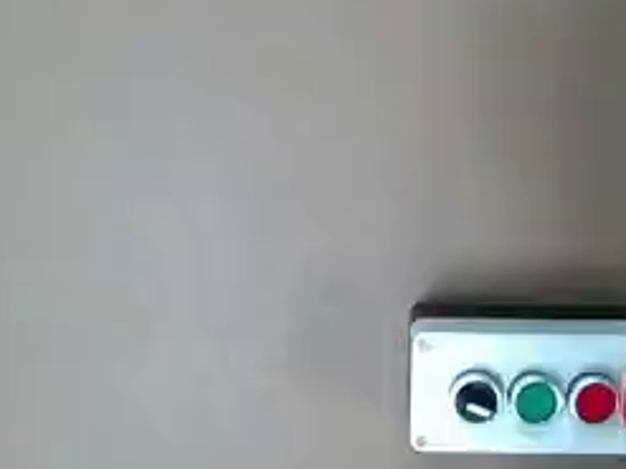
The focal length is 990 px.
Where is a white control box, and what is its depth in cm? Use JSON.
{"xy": [508, 386], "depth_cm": 55.5}
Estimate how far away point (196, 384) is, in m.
0.63
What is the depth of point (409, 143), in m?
0.60
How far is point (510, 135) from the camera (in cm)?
59.6
